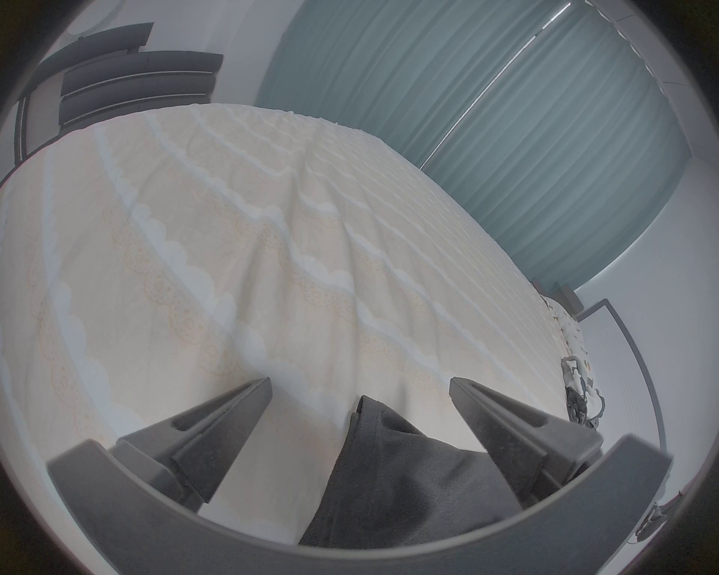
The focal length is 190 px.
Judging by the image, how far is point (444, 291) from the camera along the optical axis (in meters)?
0.248

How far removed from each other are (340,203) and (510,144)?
153.5 centimetres

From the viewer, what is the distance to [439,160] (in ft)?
3.838

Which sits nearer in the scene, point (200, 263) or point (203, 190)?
point (200, 263)

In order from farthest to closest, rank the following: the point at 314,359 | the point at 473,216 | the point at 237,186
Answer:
the point at 473,216 > the point at 237,186 > the point at 314,359

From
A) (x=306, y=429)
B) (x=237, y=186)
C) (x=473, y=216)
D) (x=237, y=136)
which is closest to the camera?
(x=306, y=429)

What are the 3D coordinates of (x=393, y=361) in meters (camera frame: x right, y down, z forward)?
(0.026, 0.055, 0.140)

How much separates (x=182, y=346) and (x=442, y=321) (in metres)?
0.223

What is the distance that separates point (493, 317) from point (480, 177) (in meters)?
1.334

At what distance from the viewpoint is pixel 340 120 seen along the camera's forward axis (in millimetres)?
1231

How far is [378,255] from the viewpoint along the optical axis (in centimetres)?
20.7

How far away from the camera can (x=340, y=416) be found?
3.85 inches

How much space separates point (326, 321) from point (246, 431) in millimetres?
80

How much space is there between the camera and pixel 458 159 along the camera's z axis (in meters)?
1.117

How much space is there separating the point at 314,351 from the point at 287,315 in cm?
2.8

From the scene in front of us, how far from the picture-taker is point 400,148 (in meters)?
1.220

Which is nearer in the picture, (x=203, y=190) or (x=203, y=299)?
(x=203, y=299)

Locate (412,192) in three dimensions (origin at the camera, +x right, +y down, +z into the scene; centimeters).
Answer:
(14.6, -26.0, 48.5)

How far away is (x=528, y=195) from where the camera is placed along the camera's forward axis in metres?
1.044

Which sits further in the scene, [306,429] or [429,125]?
[429,125]

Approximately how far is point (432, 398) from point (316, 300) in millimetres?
120

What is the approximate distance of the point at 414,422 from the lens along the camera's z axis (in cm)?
11.8

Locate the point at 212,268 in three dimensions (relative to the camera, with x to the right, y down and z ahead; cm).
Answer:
(-9.2, -1.2, 10.4)
